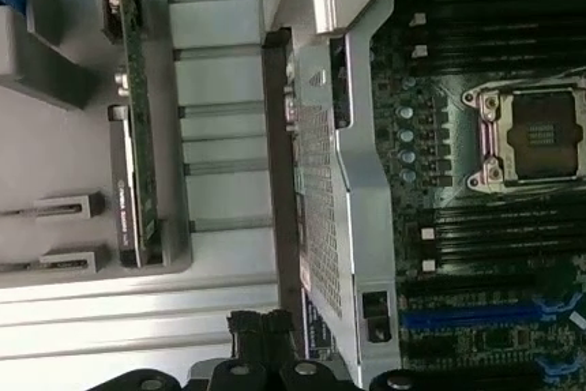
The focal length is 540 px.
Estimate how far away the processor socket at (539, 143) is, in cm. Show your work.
Real span ≈ 7.3 cm
Edge pixels: (536, 80), (543, 191)
Span in pixels = √((543 - 536)² + (191 - 80)²) = 111 px
Distance from the camera = focal length × real span / span in pixels = 540 × 7.3 / 111 = 35.5 cm
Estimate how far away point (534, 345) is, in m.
0.36
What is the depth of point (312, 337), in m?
0.36
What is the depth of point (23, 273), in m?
0.36
